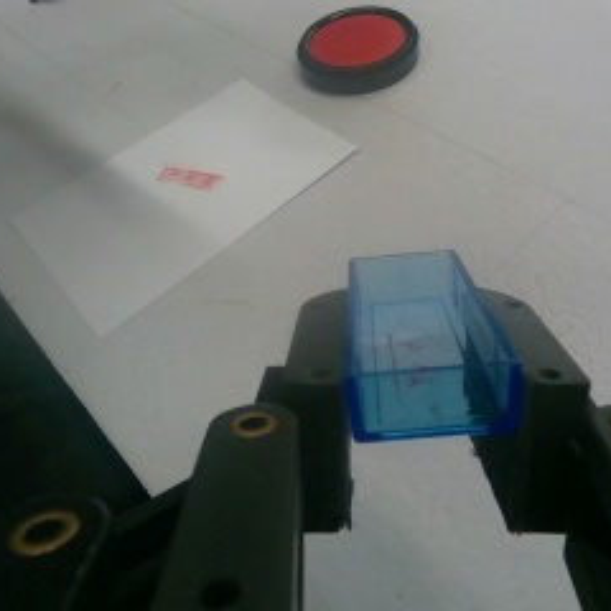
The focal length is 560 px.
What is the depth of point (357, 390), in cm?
7.9
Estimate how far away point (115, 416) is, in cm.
20.8
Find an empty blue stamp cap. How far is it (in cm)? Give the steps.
Pixel: (431, 344)
Endpoints: (347, 349), (510, 339)
Size in the image = √((510 - 347)² + (349 - 339)²) = 163 px
True size ≈ 2.4 cm
Depth = focal length × true size / size in the image = 560 × 2.4 / 163 = 8.2 cm
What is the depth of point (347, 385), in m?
0.079
